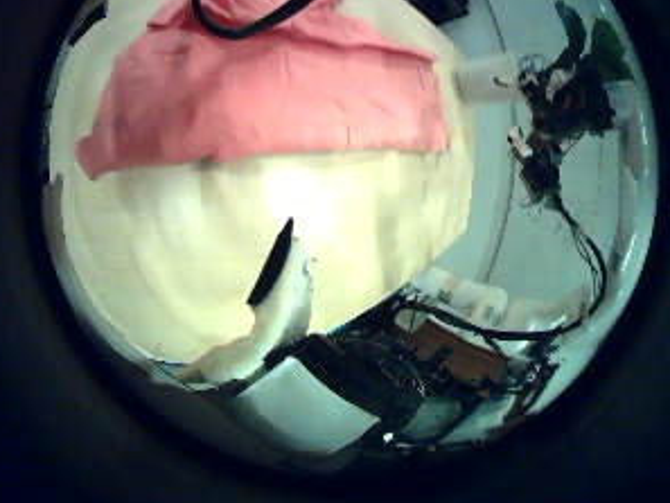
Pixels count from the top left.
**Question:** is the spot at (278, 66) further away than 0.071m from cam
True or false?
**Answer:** true

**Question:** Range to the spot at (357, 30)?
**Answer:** roughly 0.098m

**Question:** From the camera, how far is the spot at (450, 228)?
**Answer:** roughly 0.550m

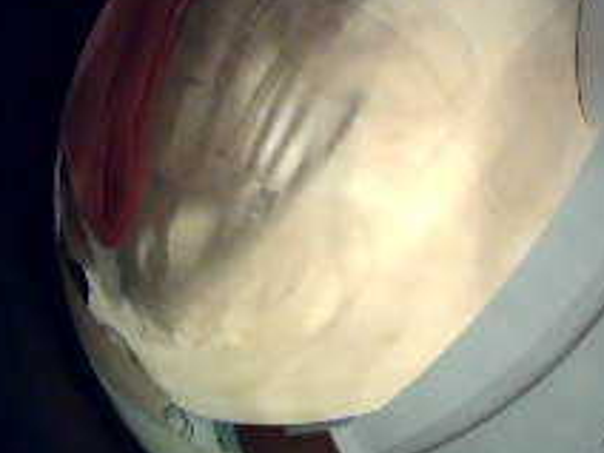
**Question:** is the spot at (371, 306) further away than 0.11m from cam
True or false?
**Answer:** true

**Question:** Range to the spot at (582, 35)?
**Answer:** roughly 0.016m

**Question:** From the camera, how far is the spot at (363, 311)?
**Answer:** roughly 0.146m

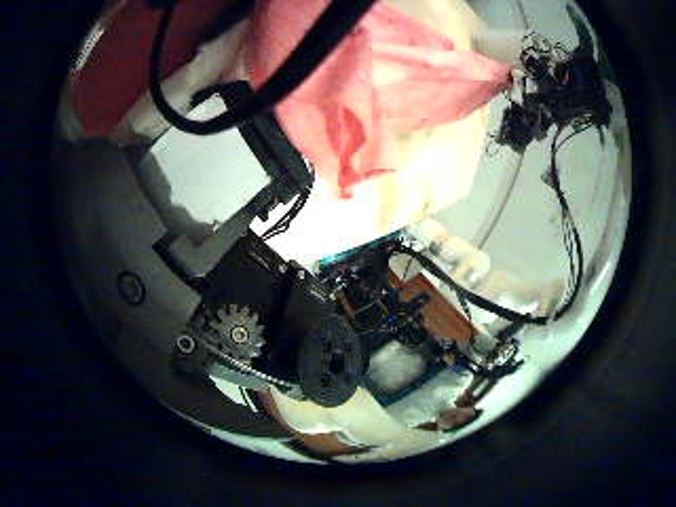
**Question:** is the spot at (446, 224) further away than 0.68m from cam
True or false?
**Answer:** true

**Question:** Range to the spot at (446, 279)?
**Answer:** roughly 0.384m

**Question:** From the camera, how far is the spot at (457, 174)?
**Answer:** roughly 0.506m

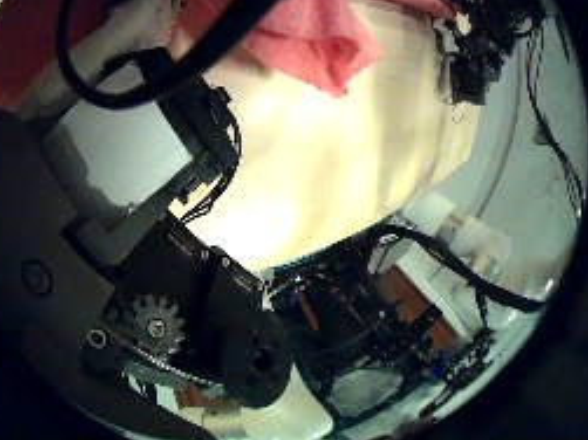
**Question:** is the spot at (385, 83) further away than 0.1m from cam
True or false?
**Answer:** true

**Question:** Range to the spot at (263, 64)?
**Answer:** roughly 0.087m

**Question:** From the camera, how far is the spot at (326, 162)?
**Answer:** roughly 0.175m

